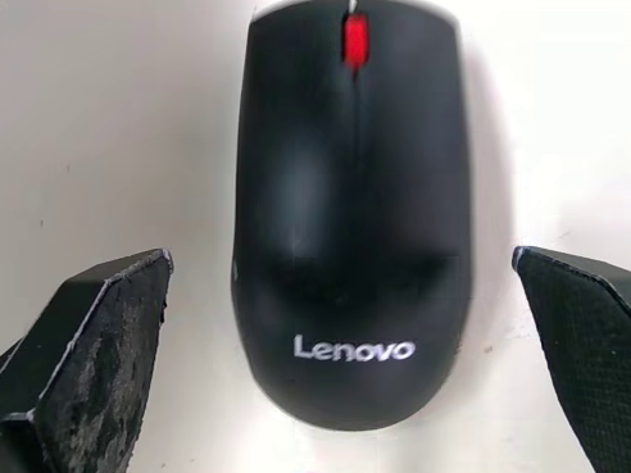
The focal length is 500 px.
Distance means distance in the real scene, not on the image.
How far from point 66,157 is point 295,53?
7.3 centimetres

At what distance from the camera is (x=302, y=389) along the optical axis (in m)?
0.11

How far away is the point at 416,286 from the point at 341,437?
0.05 m

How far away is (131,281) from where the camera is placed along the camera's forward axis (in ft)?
0.26

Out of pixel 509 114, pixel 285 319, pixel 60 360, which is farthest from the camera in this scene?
pixel 509 114

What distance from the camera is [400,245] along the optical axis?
4.31 inches

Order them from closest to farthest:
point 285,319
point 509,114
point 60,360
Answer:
point 60,360 → point 285,319 → point 509,114

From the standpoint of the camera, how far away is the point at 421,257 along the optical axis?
110 mm

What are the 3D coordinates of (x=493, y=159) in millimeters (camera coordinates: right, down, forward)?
(49, -21, 139)

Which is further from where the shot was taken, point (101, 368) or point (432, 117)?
point (432, 117)

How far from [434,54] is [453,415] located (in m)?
0.09

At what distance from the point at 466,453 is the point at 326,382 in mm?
45

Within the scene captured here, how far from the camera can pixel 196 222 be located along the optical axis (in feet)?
0.44

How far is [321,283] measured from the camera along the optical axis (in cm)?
10.8

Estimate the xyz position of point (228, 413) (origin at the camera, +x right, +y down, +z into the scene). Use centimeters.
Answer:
(-2.2, 4.5, 12.8)

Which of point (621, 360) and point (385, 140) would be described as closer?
point (621, 360)

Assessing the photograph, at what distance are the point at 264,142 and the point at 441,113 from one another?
0.04 meters

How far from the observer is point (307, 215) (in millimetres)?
112

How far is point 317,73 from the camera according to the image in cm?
11.9

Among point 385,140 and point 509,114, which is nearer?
point 385,140

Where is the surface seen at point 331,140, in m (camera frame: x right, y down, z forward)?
(0.004, -0.022, 0.115)

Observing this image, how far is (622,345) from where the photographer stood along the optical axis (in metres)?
0.07
